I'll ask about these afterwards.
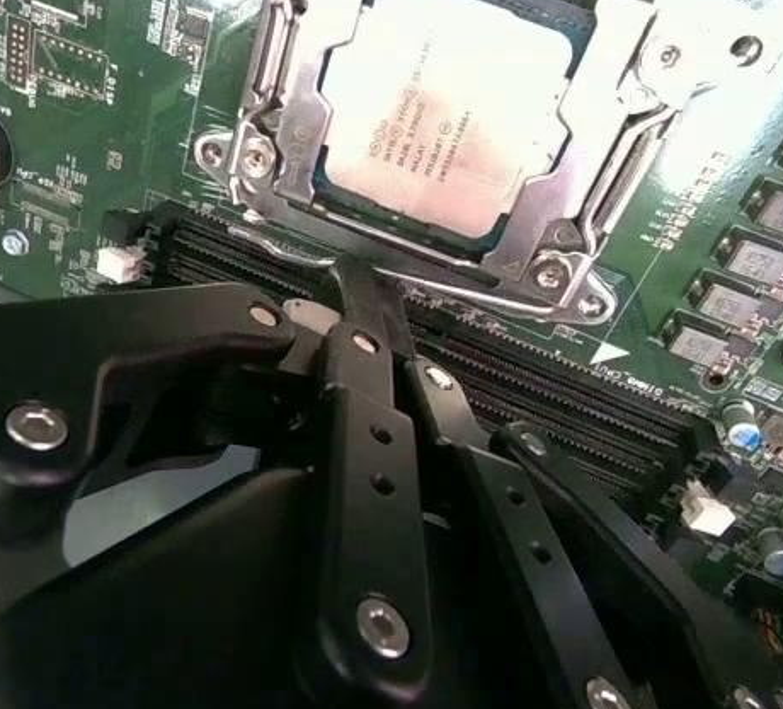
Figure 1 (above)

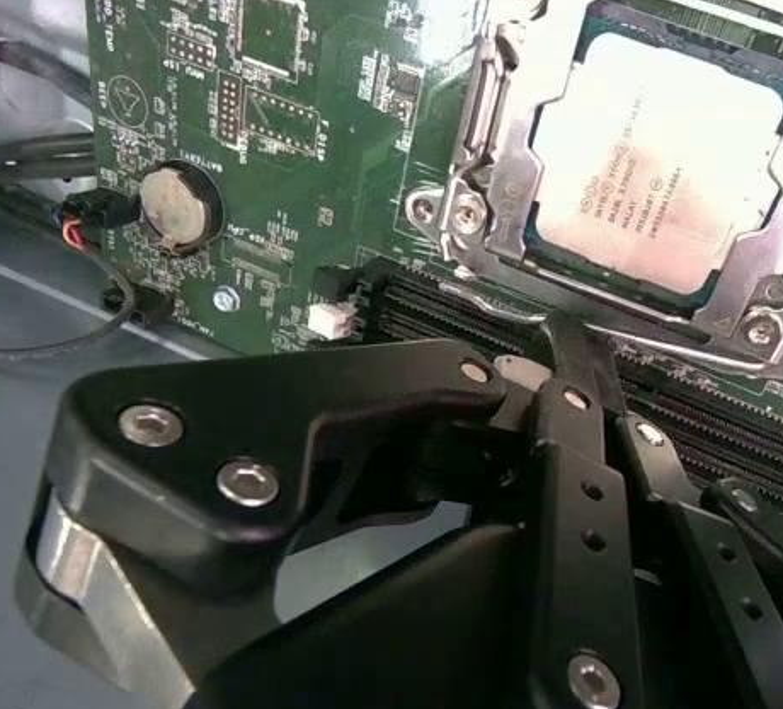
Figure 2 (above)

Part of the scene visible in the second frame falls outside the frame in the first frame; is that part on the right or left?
Left.
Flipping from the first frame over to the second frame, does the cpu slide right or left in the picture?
Right.
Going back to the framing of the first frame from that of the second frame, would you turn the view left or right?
Right.
